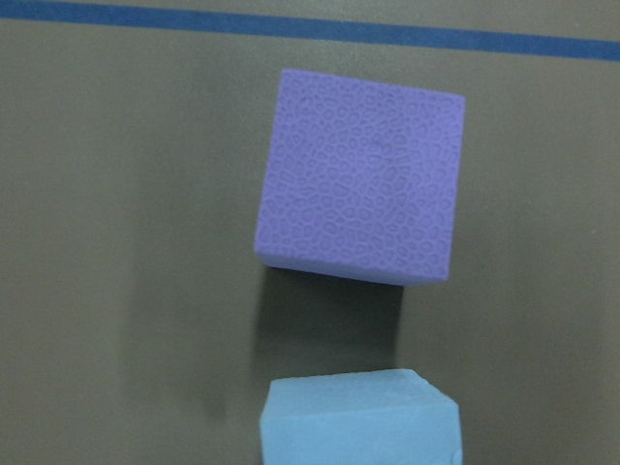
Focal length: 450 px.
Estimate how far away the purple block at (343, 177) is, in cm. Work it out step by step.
Real size ≈ 6.0 cm
Edges: (268, 166), (456, 194)
Size in pixels = √((456 − 268)² + (194 − 166)²) = 190 px
Distance = focal length × real size / size in pixels = 450 × 6.0 / 190 = 14.2 cm
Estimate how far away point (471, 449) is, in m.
0.188
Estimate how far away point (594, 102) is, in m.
0.211
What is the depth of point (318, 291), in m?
0.195
